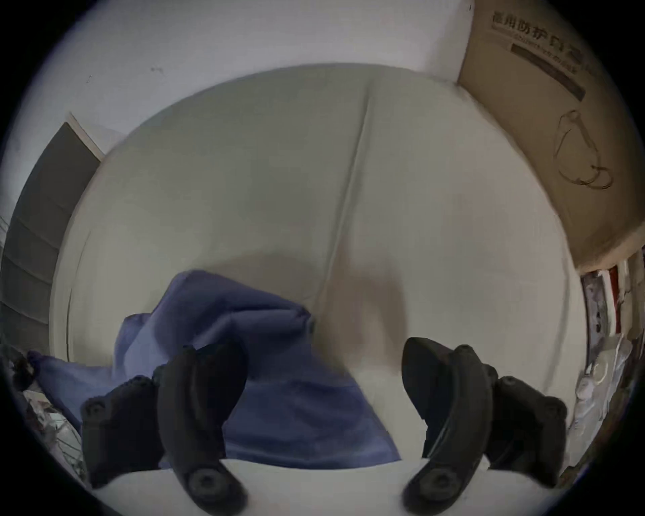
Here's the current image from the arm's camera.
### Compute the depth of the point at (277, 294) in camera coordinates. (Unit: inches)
4.4 in

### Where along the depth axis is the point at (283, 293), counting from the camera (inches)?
4.4 in

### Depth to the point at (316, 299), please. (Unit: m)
0.110 m

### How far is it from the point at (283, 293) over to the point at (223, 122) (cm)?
26.3 cm

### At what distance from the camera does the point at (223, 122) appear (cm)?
20.4 cm

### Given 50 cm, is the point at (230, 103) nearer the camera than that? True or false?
true

